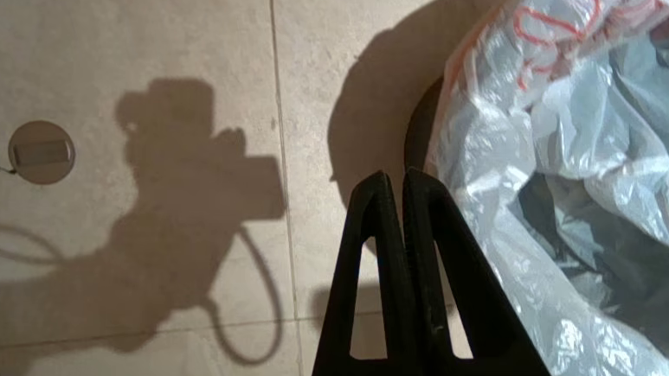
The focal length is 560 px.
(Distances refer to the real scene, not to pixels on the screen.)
What distance separates the spot at pixel (363, 136) from the spot at pixel (650, 138)? 26.4 cm
What distance separates the spot at pixel (151, 341) from the spot at pixel (241, 3)? 34.2 cm
What distance separates the spot at pixel (185, 165) from the spot at pixel (160, 255)? 9.2 cm
Check whether the distance from the camera to the spot at pixel (482, 168) is below 50 cm. Yes
What distance is the spot at pixel (363, 136) from the camera at? 55.6 cm
Does the camera see the spot at pixel (650, 138) from a shorter distance than the spot at pixel (241, 3)? Yes
